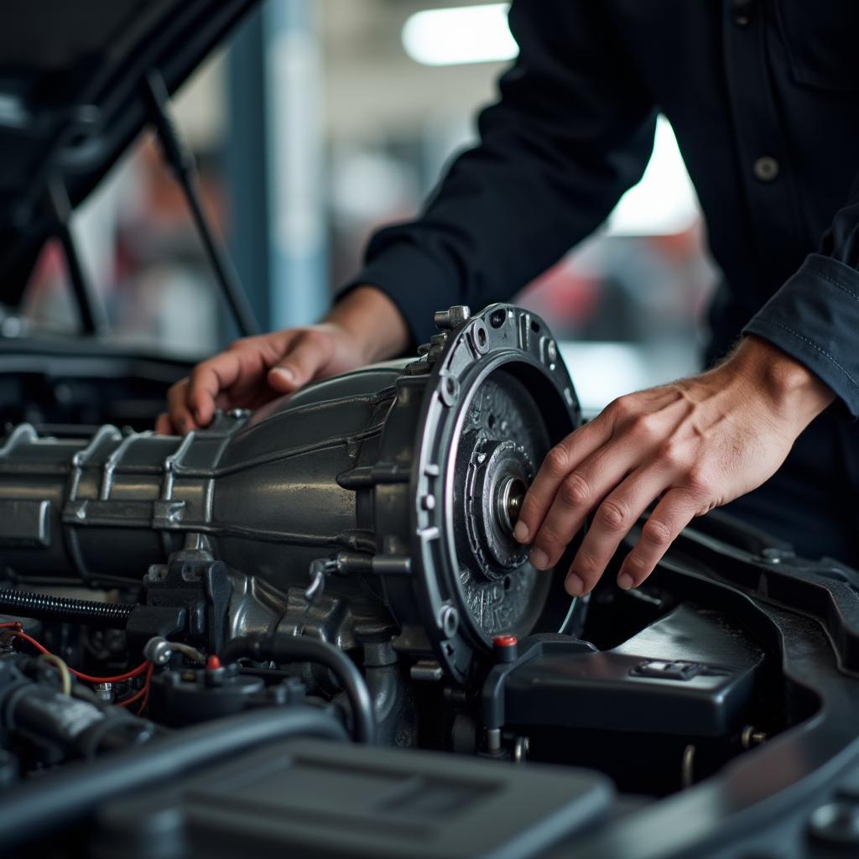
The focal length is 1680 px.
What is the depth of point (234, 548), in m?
1.256
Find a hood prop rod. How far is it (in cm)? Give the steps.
Location: (193, 200)
Edge pixels: (147, 76), (247, 334)
Size in pixels = √((247 - 147)² + (334 - 76)²) = 277 px
Actual size ≈ 32.0 cm
Distance from the camera = focal length × actual size / size in pixels = 1680 × 32.0 / 277 = 194.1 cm
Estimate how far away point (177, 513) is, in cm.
127.5
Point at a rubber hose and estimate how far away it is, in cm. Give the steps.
Location: (310, 654)
Edge pixels: (242, 636), (372, 705)
Size in pixels = √((372 - 242)² + (705 - 636)²) = 147 px
Actual size ≈ 9.5 cm
Distance from the camera = focal length × actual size / size in pixels = 1680 × 9.5 / 147 = 108.6 cm
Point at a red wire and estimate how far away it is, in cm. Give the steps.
Location: (79, 673)
Edge pixels: (2, 624), (136, 676)
Size in pixels = √((136 - 2)² + (676 - 624)²) = 144 px
Actual size ≈ 10.0 cm
Distance from the camera = focal length × actual size / size in pixels = 1680 × 10.0 / 144 = 116.7 cm
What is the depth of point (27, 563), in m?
1.346
